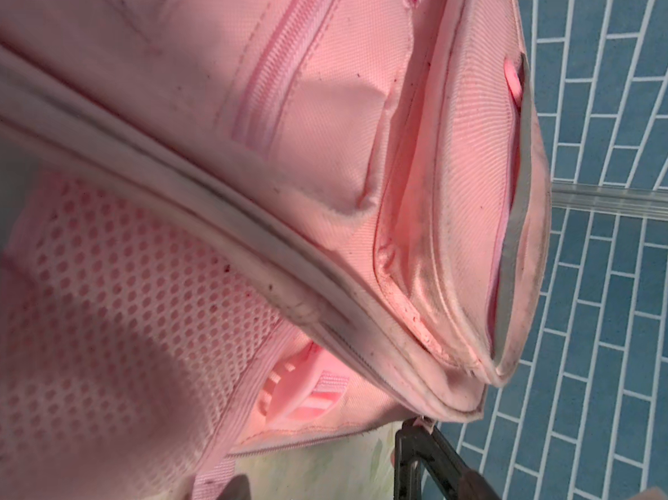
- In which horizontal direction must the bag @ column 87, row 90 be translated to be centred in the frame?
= right
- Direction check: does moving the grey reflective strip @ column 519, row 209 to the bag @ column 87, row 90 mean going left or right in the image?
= left
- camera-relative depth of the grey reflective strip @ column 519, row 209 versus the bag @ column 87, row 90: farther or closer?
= farther
